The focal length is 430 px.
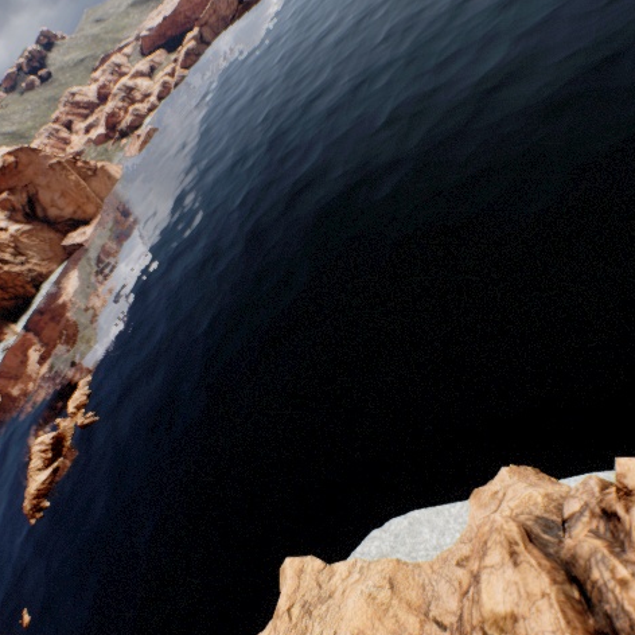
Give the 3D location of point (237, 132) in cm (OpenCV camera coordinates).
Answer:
(-1351, -3014, 7165)

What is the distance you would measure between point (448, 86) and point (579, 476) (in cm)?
3773

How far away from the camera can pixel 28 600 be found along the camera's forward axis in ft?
113

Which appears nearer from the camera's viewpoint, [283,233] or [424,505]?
[424,505]

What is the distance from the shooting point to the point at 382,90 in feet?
167

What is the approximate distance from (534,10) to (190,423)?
48814 millimetres

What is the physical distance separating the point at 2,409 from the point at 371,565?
2635 inches

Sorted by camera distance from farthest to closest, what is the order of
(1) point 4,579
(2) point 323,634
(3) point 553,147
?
(1) point 4,579
(3) point 553,147
(2) point 323,634

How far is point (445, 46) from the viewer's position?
4865cm

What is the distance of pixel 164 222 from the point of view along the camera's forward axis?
222 feet

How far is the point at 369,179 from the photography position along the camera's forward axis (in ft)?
139

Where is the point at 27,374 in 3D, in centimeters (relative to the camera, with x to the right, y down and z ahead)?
(-4679, 921, 6503)

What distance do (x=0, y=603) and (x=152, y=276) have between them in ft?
131

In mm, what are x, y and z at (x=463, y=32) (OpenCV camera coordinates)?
(14835, -29425, 48156)

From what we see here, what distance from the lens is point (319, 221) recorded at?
141ft

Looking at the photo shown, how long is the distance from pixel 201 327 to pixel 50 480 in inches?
911

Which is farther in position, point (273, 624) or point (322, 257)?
point (322, 257)

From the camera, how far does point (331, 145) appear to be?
5048cm

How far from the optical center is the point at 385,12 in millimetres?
63715

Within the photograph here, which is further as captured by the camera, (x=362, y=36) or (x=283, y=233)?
(x=362, y=36)

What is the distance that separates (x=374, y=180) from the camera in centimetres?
4173

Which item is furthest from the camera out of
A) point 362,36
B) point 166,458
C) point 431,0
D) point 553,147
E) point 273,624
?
point 362,36

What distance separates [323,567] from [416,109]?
4144 centimetres
